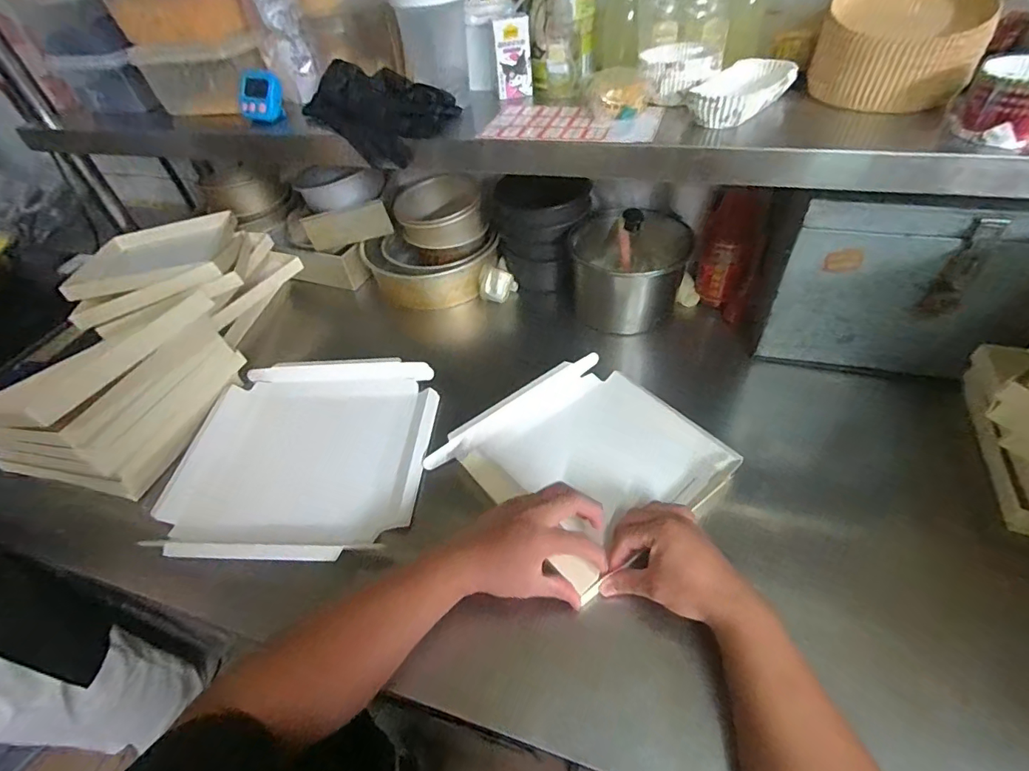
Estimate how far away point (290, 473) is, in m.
0.641
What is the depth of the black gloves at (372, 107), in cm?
65.5
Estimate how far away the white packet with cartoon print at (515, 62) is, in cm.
63.7
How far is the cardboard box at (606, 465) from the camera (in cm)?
61.6
